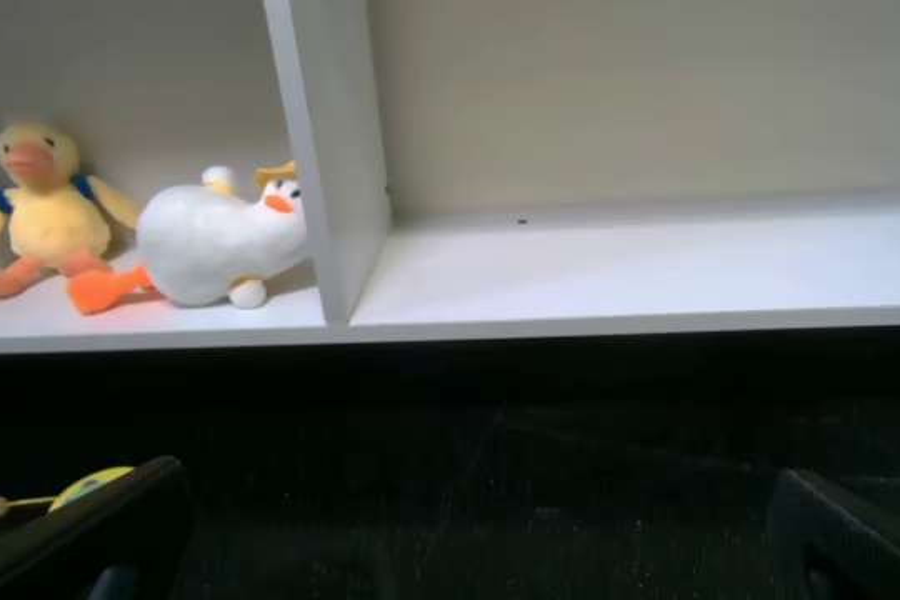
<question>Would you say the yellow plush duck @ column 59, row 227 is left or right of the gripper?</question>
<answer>left</answer>
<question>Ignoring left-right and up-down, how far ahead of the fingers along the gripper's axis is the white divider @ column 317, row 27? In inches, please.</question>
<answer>10</answer>
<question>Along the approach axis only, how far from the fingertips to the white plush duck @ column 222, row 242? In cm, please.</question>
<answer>23</answer>
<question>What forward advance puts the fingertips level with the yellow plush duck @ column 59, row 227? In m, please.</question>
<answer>0.31</answer>
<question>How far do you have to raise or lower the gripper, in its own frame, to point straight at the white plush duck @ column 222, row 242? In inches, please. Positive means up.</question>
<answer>-2</answer>
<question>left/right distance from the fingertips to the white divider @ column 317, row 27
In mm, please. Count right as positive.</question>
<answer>-75</answer>
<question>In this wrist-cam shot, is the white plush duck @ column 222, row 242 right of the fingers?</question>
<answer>No</answer>
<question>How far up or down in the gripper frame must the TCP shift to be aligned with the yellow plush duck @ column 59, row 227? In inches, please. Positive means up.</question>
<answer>-3</answer>
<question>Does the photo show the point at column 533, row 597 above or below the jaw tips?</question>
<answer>Below</answer>
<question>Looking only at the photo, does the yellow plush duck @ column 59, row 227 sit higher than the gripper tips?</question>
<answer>Yes</answer>
